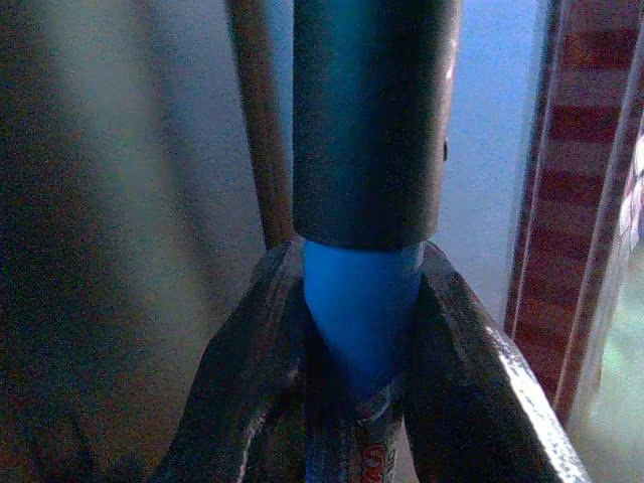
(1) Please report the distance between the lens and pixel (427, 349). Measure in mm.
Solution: about 66 millimetres
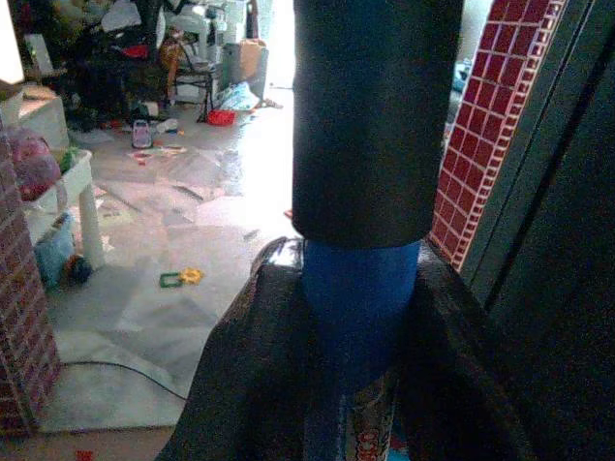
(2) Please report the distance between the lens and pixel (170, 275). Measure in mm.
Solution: about 1354 millimetres
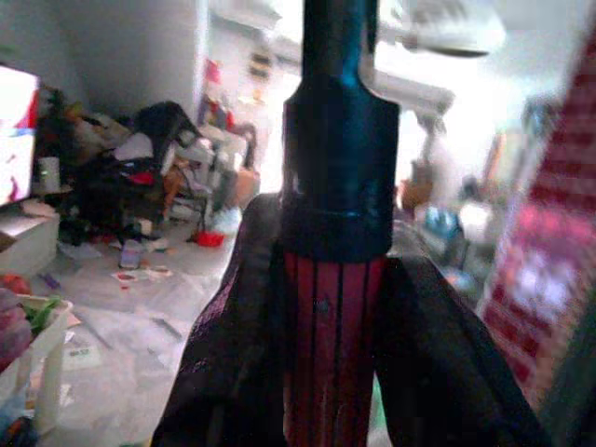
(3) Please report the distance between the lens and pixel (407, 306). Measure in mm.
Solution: about 70 millimetres
